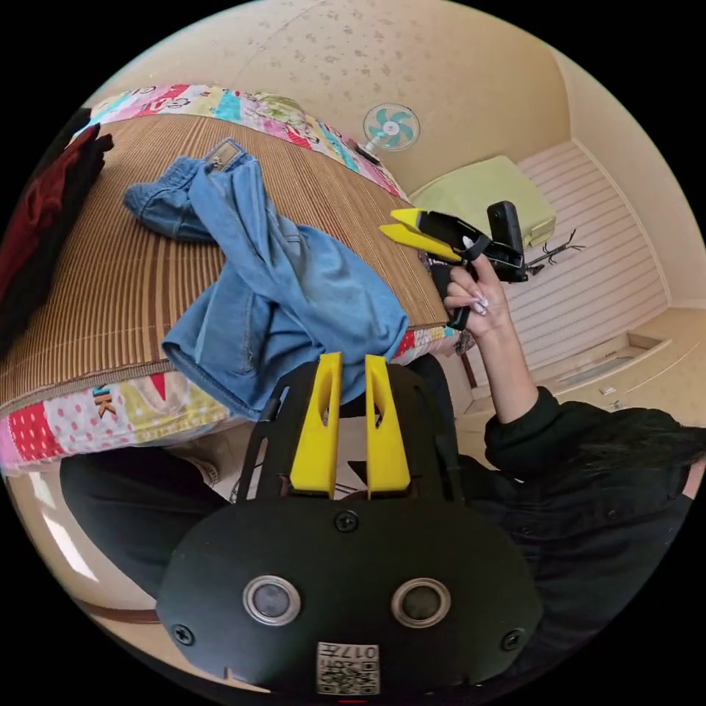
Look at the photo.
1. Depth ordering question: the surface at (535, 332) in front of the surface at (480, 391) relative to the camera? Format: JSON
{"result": true}
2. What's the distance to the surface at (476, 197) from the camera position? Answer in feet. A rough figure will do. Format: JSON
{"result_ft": 4}
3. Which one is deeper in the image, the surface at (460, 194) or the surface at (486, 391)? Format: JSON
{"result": "surface at (486, 391)"}
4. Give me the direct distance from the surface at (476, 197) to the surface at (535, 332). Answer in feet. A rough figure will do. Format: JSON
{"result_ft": 4}
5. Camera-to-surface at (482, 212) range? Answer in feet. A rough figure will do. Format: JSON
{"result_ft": 4}
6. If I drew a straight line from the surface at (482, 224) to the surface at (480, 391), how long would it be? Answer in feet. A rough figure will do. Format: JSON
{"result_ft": 5}
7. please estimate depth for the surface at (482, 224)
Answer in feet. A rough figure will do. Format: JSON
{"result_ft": 4}
